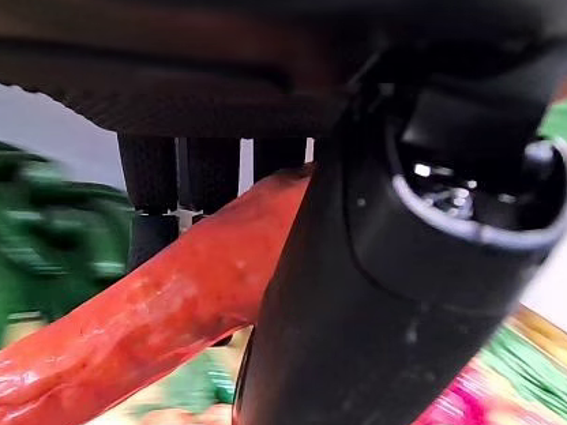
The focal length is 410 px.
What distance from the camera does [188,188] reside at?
0.129 m

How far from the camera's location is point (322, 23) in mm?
48

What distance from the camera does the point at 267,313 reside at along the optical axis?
7.3 cm

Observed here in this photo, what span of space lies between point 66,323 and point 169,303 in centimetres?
2.8

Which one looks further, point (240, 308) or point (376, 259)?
point (240, 308)

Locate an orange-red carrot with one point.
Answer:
[106,349]

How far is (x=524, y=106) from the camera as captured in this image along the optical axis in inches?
2.13

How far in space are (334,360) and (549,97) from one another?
0.045 metres

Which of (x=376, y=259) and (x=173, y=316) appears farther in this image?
(x=173, y=316)

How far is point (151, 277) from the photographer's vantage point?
0.293ft

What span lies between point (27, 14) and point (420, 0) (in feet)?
0.141

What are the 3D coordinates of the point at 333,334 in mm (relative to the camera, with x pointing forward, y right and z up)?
(61, 7, -18)

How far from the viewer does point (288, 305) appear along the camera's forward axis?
0.219ft

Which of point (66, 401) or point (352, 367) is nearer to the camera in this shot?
point (352, 367)

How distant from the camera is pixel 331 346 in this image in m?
0.062

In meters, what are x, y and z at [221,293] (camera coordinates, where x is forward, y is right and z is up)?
(0.085, -0.013, -0.017)

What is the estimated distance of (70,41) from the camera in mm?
51

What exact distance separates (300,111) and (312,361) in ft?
0.132
